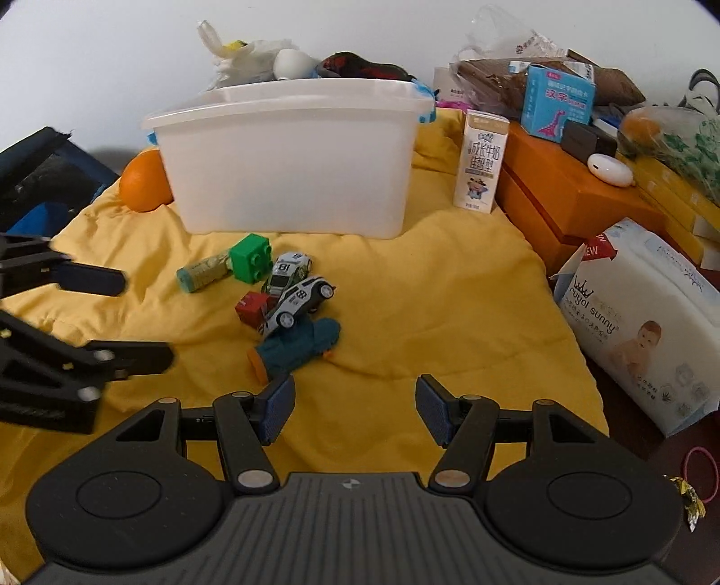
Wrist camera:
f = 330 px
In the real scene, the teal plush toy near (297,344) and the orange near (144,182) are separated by 32.1 cm, point to point.
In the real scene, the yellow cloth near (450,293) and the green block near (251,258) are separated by 15.8 cm, point to point.
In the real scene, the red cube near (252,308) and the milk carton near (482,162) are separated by 29.3 cm, point to point.
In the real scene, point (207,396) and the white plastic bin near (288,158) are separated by 19.9 cm, point to point.
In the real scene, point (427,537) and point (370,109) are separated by 26.1 cm, point to point.
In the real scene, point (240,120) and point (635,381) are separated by 36.8 cm, point to point.
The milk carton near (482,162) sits 33.9 cm from the camera.
